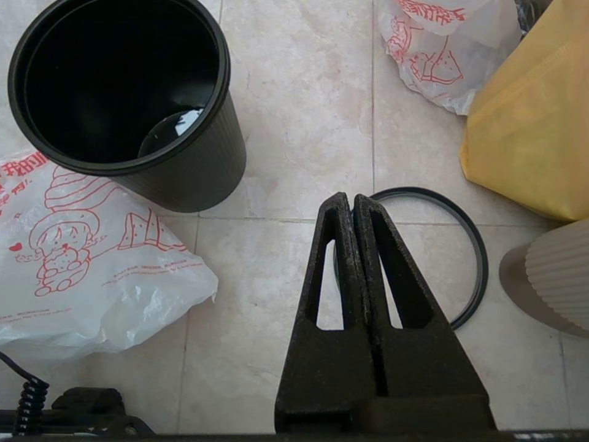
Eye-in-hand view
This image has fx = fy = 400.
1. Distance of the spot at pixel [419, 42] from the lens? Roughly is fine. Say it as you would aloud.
sixty-four centimetres
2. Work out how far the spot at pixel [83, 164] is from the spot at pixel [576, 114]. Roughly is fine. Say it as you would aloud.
fifty-eight centimetres
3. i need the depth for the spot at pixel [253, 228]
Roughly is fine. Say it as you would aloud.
sixty-nine centimetres
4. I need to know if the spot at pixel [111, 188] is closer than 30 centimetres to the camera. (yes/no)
no
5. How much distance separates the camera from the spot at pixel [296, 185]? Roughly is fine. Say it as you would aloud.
seventy centimetres
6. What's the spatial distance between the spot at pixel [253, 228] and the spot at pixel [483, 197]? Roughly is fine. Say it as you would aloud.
forty-one centimetres
